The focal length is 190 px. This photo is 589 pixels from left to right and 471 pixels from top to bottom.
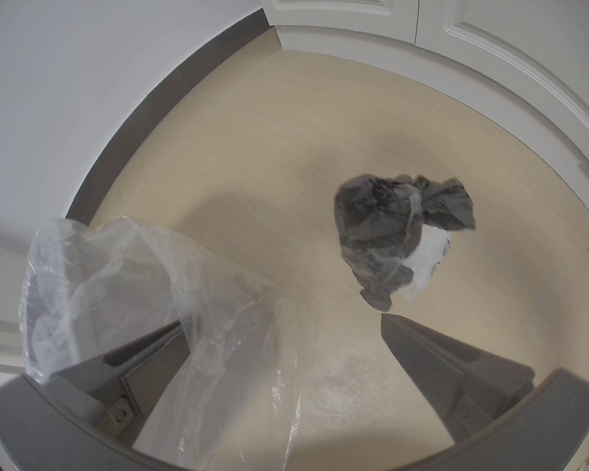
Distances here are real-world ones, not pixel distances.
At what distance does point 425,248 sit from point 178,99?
763 millimetres

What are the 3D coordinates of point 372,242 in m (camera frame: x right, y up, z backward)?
(0.058, -0.006, -0.141)

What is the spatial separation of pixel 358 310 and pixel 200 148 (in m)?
0.455

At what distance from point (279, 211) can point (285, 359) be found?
0.218 m

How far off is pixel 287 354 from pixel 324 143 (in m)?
0.337

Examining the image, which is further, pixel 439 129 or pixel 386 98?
pixel 386 98

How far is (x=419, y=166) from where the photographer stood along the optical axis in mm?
265

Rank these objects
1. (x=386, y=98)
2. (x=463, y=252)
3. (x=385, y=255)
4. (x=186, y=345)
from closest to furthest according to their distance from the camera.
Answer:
(x=186, y=345) < (x=385, y=255) < (x=463, y=252) < (x=386, y=98)

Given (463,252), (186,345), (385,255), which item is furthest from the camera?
(463,252)

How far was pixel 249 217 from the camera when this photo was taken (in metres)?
0.315

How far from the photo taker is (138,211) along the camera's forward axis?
1.327 ft

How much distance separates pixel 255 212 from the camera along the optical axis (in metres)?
0.315

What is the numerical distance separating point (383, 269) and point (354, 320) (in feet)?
0.384

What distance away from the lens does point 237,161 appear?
0.355m

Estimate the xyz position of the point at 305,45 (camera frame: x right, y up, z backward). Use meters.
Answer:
(0.034, 0.519, -0.389)

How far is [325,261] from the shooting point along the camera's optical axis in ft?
0.881

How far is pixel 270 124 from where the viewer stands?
0.360m

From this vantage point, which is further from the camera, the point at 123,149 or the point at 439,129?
the point at 123,149

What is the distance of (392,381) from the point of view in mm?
206

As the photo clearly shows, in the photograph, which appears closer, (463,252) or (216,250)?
(463,252)

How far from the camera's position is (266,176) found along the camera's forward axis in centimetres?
32.7

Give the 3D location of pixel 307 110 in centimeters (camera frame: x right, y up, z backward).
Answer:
(2.8, 25.1, -34.7)

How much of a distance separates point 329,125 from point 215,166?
0.788ft
